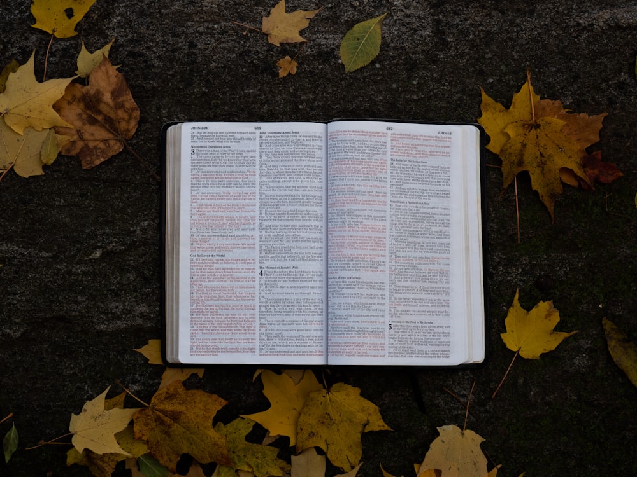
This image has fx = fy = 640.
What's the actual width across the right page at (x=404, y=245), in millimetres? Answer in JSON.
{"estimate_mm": 130}
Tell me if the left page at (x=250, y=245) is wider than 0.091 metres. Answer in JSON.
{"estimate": true}
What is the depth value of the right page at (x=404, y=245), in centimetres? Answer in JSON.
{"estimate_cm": 54.0}
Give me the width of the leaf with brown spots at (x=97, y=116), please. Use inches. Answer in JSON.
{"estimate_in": 2.9}
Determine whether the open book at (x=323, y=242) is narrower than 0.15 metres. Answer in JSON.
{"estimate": false}
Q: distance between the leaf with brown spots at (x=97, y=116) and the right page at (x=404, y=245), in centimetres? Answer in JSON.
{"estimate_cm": 28.5}
